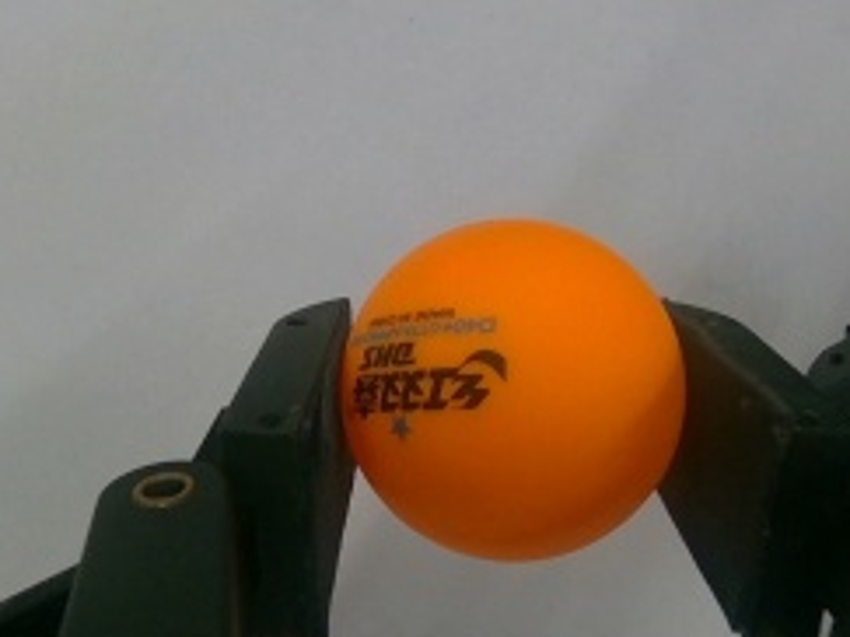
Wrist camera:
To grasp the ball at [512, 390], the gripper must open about 3.9 centimetres.
